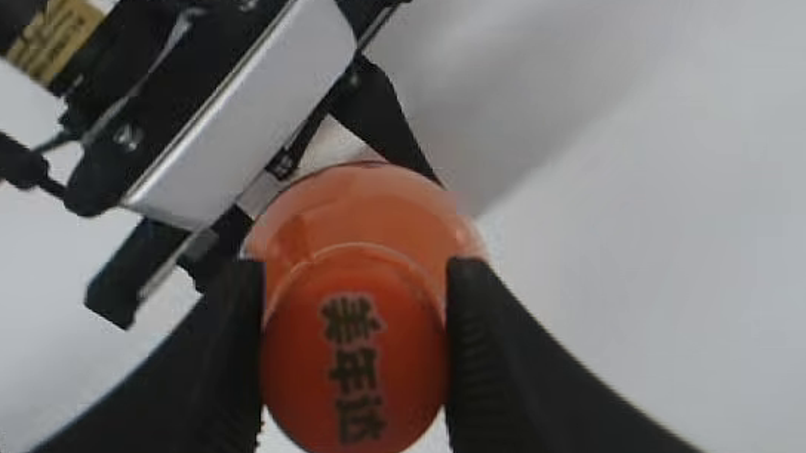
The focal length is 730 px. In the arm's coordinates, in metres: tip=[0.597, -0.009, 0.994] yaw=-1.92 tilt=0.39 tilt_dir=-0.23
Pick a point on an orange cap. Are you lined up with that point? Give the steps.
Orange cap: pixel (354, 316)
Where the gripper would land: (357, 316)
Offset right in the picture ≈ 0.001 m
Offset up in the picture ≈ 0.004 m
Picture right, in the arm's axes = (cos(yaw), sin(yaw)) = (cos(-1.92), sin(-1.92)) = (-0.342, -0.940)
Picture up, in the arm's axes = (-sin(yaw), cos(yaw)) = (0.940, -0.342)
Move = offset right × picture right + offset up × picture up = 0.001 × (-0.342, -0.940) + 0.004 × (0.940, -0.342) = (0.003, -0.002) m
Goal = tip + move = (0.597, -0.009) + (0.003, -0.002) = (0.600, -0.011) m
Distance to move = √(0.003² + (-0.002)²) = 0.004 m
Lined up (within 0.02 m)? 0.004 < 0.02, so yes
